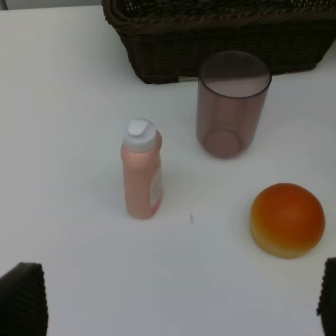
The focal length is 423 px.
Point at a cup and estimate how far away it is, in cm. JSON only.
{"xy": [231, 104], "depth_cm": 38.5}
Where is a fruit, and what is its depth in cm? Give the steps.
Position in the image: (288, 220)
Edges: (274, 255), (300, 186)
Span in pixels = √((300 − 274)² + (255 − 186)²) = 74 px
Actual span ≈ 6.7 cm
Depth = focal length × actual span / span in pixels = 423 × 6.7 / 74 = 38.3 cm
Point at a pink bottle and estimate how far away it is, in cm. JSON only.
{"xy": [142, 170], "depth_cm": 35.0}
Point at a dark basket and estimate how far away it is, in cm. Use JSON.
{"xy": [223, 34], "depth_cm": 47.2}
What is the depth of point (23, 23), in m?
0.593
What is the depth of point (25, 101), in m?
0.507
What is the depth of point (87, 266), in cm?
38.7
